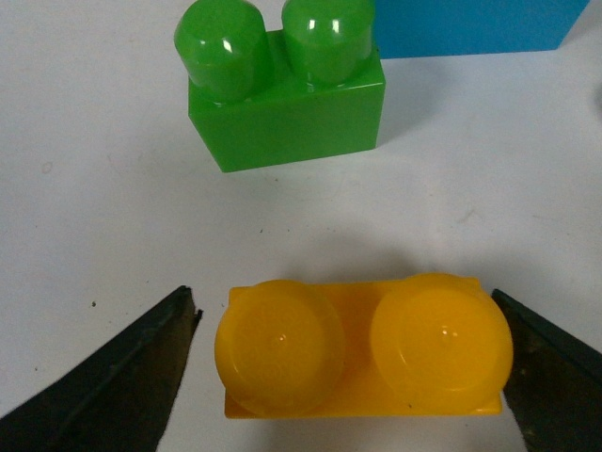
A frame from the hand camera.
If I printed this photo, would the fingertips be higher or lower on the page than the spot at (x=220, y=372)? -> higher
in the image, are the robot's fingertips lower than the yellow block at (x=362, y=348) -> no
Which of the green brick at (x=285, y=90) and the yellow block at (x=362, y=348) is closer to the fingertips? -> the yellow block
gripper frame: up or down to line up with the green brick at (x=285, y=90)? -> up
